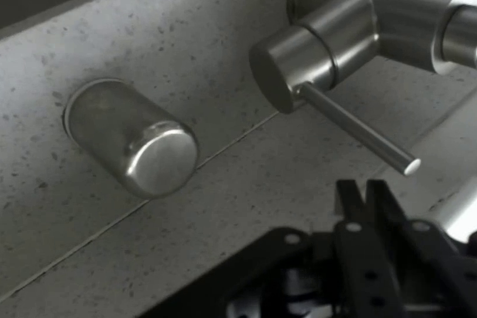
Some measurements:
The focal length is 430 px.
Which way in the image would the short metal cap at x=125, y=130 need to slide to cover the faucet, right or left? Right
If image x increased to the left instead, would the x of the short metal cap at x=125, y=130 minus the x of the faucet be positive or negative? Positive
